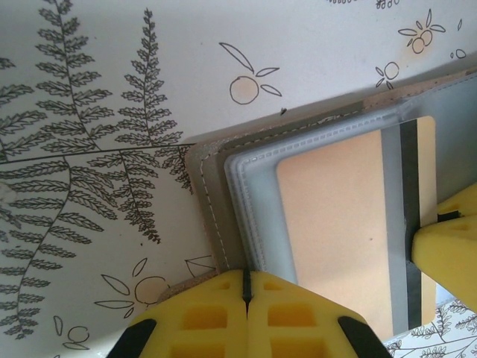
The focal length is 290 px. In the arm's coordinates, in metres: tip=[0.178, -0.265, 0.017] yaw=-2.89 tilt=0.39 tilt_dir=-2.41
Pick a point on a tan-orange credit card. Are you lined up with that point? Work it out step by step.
Tan-orange credit card: at (332, 216)
Spot straight below the gripper: (240, 275)
Offset right in the picture ≈ 0.028 m
Offset up in the picture ≈ 0.021 m
Picture right, in the arm's axes = (cos(yaw), sin(yaw)) = (cos(-2.89), sin(-2.89)) = (-0.969, -0.249)
Picture up, in the arm's axes = (-sin(yaw), cos(yaw)) = (0.249, -0.969)
Move = offset right × picture right + offset up × picture up = 0.028 × (-0.969, -0.249) + 0.021 × (0.249, -0.969) = (-0.022, -0.027) m
Goal = tip + move = (0.178, -0.265) + (-0.022, -0.027) = (0.156, -0.292) m
Distance to move = √((-0.022)² + (-0.027)²) = 0.035 m
Lined up (within 0.02 m)? 0.035 ≥ 0.02, so no
